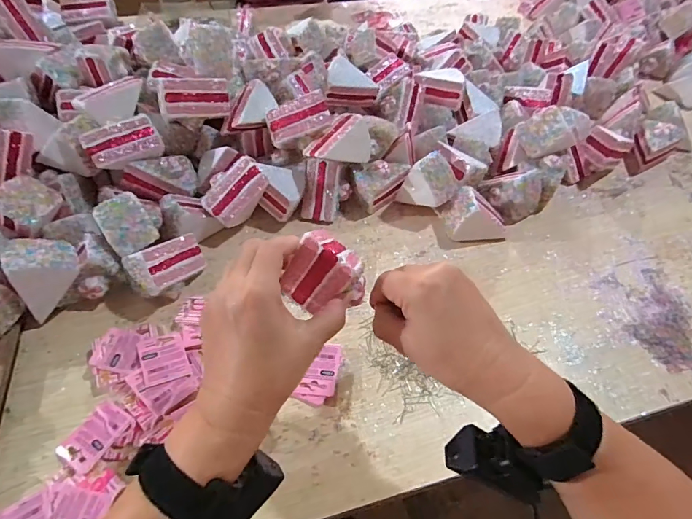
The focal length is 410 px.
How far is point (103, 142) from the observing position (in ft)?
1.639

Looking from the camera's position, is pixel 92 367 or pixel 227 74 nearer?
pixel 92 367

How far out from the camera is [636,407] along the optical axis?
43.9cm

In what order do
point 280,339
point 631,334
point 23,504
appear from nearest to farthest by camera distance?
point 280,339 → point 23,504 → point 631,334

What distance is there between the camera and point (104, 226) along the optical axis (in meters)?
0.473

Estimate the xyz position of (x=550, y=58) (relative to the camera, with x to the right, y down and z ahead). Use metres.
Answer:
(0.407, -0.401, 0.816)

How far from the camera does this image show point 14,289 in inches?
17.13

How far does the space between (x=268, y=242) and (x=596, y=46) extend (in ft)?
2.838

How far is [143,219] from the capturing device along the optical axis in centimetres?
48.7

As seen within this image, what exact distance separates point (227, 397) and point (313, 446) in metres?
0.183

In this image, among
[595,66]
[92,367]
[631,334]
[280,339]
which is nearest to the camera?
[280,339]

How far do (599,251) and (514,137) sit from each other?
213mm

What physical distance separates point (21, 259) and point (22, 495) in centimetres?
22.4

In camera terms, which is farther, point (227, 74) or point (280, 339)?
point (227, 74)

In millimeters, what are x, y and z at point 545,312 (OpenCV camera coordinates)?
(250, 66, 513)

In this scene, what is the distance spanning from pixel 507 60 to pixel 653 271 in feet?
1.714

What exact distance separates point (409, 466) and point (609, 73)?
865 mm

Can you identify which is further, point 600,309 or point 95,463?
point 600,309

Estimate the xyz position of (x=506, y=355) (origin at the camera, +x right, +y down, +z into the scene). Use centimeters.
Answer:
(10.5, 6.3, 26.7)

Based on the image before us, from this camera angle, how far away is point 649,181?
0.668 m

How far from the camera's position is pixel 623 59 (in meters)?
0.823

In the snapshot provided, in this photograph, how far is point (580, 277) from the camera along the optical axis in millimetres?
542

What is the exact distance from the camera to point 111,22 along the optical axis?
2.478 feet
